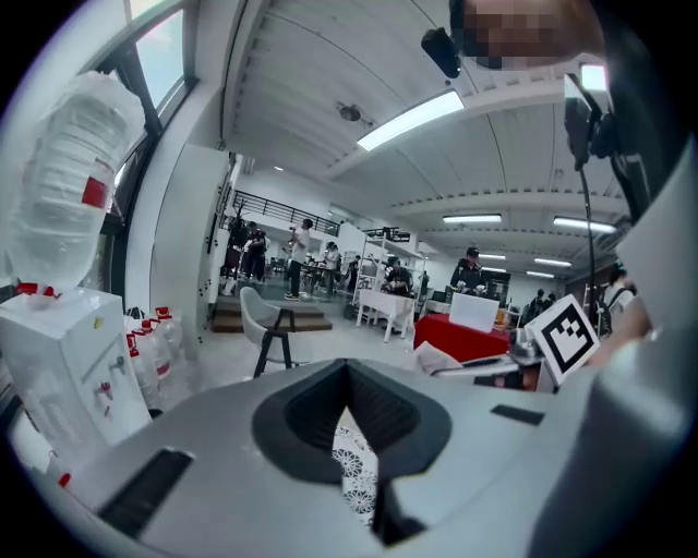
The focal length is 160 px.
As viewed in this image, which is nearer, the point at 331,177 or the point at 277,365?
the point at 277,365

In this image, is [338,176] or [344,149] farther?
[338,176]

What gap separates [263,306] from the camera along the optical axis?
1174 mm

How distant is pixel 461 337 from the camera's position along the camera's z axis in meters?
1.031

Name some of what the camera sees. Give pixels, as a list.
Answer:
- flowered seat [356, 474]

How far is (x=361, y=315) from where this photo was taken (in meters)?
3.221

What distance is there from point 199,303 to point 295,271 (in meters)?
2.070

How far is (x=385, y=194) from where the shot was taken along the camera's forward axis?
3410 millimetres

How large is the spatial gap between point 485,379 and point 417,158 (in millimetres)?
2883

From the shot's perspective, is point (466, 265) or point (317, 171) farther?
point (317, 171)

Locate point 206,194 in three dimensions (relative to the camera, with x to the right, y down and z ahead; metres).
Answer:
(-1.123, -0.690, 0.993)

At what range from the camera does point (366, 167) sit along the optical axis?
254.7 cm

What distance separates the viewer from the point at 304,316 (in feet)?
9.033

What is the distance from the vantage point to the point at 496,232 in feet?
11.564

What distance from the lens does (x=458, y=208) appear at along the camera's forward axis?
2.905m

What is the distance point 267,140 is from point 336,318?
3570 mm

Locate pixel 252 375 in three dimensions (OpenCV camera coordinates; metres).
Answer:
(-0.819, 0.824, 1.199)

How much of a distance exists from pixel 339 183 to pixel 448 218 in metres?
2.404
